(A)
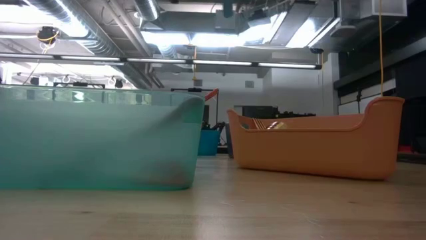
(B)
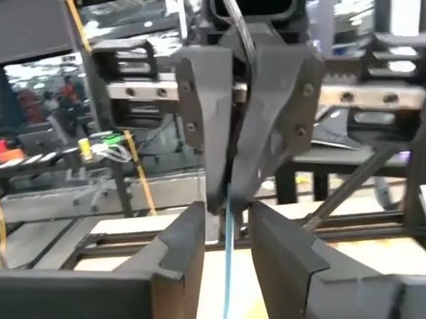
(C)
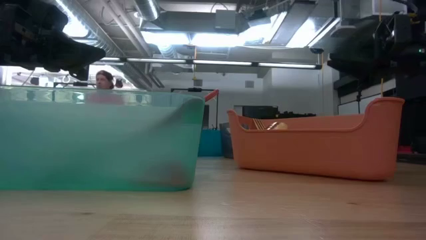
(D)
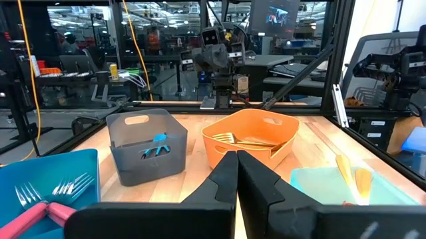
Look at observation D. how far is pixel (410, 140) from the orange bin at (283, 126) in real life 2.3 feet
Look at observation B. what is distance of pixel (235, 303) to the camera 1.6 feet
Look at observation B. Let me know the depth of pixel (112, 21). 10.8 feet
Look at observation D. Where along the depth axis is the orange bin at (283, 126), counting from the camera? 1.7 feet
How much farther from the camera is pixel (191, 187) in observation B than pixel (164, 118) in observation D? 8.7 feet
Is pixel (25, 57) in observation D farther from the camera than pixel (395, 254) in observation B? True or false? True
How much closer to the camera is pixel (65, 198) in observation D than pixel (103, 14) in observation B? 9.6 feet
